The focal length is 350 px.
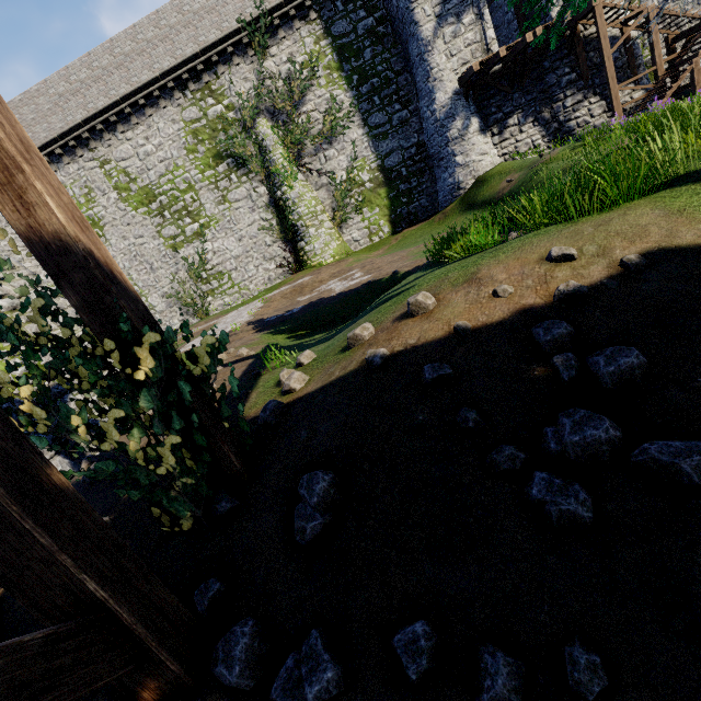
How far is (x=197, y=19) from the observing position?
19.3m

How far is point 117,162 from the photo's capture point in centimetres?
2173

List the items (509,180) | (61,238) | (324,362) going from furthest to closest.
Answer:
1. (509,180)
2. (324,362)
3. (61,238)

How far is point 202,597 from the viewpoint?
2.30 metres

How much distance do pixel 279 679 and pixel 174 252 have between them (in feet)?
85.1

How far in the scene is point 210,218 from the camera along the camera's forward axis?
23.0 meters

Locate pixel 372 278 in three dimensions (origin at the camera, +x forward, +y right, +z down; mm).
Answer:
(12766, 818, -2613)

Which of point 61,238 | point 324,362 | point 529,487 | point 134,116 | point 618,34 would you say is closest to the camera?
point 529,487

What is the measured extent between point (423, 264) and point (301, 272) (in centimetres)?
1240

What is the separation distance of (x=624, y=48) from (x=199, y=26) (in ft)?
74.6

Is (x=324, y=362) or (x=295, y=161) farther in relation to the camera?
(x=295, y=161)

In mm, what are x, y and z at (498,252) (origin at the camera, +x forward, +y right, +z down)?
(3873, 1640, -1083)

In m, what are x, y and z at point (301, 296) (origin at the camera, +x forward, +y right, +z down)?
(17.33, -2.41, -2.68)

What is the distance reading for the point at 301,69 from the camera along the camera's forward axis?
66.7ft

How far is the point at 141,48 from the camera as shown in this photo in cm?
1958

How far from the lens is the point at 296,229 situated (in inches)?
891

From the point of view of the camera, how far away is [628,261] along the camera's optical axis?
275 centimetres

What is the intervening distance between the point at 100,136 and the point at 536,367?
2820 centimetres

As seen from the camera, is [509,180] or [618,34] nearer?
[509,180]

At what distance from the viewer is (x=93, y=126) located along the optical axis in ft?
68.1

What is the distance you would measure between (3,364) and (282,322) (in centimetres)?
724

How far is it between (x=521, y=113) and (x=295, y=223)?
14320 mm

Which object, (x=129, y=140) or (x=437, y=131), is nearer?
(x=437, y=131)
